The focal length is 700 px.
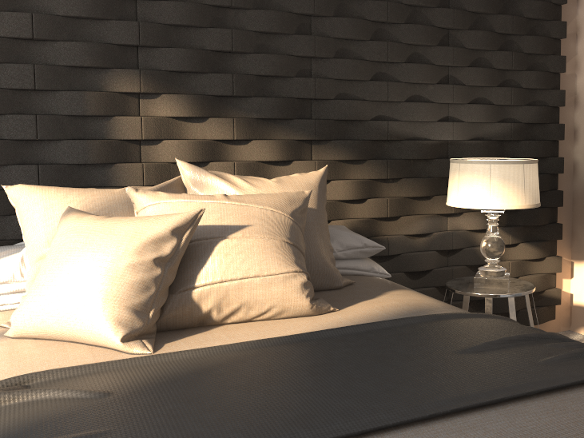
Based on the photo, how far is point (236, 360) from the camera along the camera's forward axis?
1.86 m

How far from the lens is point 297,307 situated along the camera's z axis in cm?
229

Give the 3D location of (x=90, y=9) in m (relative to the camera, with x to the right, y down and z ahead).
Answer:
(-0.81, -0.85, 3.00)

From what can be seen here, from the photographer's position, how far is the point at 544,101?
3.93m

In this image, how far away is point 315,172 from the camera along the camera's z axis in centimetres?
294

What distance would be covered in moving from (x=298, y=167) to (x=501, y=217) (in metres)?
1.29

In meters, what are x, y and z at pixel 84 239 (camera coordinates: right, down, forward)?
(-0.60, 0.06, 2.18)

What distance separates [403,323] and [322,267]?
613 mm

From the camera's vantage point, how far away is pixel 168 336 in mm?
2179

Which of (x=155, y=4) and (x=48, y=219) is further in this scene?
(x=155, y=4)

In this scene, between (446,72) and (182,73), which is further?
(446,72)

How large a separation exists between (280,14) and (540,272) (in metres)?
2.13

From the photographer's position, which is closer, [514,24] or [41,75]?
[41,75]

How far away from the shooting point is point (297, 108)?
3.39 m

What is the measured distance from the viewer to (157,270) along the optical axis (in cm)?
212

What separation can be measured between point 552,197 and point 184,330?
261cm

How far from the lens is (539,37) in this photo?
151 inches

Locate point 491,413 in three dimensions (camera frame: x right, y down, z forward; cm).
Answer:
(45, 44, 154)

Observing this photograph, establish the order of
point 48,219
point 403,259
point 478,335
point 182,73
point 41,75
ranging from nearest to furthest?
point 478,335 → point 48,219 → point 41,75 → point 182,73 → point 403,259

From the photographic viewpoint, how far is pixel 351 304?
2.48 m

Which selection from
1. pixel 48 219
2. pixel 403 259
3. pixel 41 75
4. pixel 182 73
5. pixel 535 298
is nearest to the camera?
pixel 48 219

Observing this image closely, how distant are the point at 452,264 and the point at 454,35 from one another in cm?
125

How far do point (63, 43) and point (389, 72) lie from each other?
1.52m
